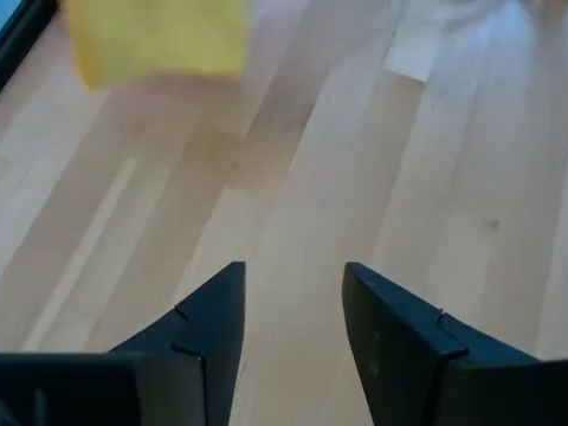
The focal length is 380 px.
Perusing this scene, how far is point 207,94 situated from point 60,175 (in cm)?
15.4

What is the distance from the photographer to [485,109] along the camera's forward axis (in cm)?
37.5

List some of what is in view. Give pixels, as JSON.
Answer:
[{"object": "yellow towel", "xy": [160, 42]}]

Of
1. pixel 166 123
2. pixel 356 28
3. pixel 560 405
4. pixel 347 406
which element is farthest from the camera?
pixel 356 28

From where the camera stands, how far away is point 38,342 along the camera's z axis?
0.946 feet

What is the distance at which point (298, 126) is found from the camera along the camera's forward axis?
0.360 m

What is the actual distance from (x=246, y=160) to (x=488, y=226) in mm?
218

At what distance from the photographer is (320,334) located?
303mm

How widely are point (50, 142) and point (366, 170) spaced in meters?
0.291

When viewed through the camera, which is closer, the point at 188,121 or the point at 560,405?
the point at 560,405

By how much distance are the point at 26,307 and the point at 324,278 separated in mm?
244

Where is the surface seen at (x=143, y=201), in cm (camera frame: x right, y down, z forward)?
(-12.3, -1.0, 32.9)

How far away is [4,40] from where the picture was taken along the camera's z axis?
35.6 cm

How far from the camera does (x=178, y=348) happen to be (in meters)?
0.060

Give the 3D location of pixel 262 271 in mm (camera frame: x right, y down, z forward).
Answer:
(-19, 48, 316)

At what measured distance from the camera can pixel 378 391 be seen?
8.5 cm

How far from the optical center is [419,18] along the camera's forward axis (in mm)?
405

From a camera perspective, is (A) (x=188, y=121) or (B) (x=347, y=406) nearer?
(B) (x=347, y=406)
